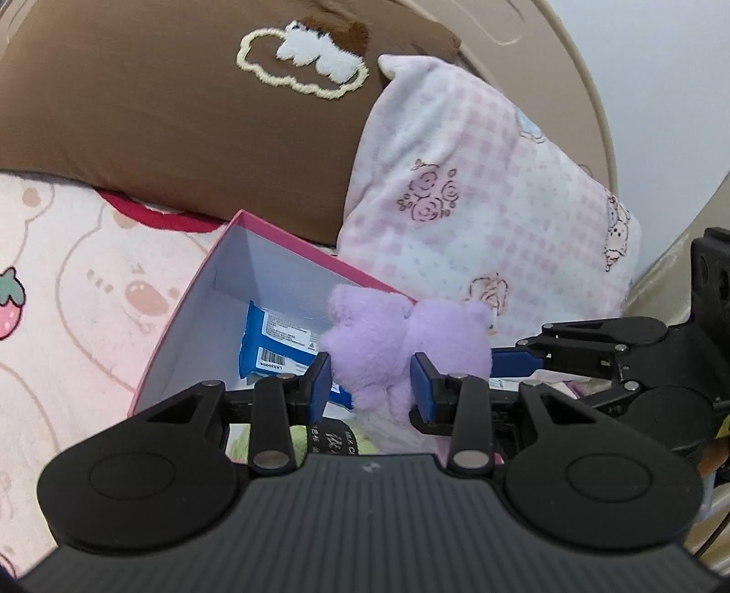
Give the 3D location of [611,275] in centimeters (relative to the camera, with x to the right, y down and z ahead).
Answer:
(46.6, -1.2, 53.4)

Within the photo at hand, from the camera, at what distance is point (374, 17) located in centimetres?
32.9

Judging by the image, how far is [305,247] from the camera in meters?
0.304

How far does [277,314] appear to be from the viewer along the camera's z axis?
1.180 feet

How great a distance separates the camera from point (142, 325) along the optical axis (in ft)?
0.867

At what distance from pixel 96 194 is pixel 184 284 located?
0.176 m

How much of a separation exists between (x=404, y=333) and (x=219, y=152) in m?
0.302

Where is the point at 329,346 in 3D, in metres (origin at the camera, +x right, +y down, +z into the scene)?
(-0.018, 0.030, 0.155)

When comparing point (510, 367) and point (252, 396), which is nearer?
point (252, 396)

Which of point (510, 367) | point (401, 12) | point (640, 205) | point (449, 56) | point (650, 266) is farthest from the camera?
point (650, 266)

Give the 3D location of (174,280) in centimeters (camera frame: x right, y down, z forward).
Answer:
(-20.2, -0.1, 31.4)

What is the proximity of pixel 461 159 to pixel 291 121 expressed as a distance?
0.198m

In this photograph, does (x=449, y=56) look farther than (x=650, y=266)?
No

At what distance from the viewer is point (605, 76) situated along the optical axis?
0.413 meters

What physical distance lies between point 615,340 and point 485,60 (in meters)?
0.453

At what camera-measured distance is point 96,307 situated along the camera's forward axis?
0.243 m

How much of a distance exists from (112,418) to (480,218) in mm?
442

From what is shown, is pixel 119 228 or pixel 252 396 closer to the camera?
pixel 252 396

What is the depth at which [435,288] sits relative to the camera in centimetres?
39.9

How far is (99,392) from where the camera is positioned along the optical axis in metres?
0.202

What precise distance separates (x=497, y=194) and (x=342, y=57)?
253mm

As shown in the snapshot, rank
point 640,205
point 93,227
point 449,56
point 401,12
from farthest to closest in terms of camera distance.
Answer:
point 640,205 > point 449,56 > point 401,12 > point 93,227

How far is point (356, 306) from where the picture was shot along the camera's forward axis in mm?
161
